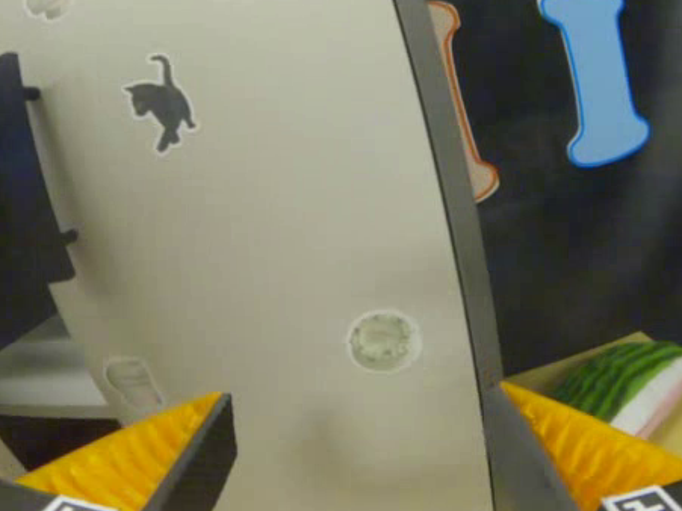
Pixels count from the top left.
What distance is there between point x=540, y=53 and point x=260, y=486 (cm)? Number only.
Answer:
65.1
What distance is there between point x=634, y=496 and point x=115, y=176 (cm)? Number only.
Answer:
28.0
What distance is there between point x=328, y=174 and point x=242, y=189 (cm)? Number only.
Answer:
4.8
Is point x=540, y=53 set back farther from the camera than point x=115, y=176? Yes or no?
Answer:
yes
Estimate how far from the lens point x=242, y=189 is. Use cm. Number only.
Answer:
25.3
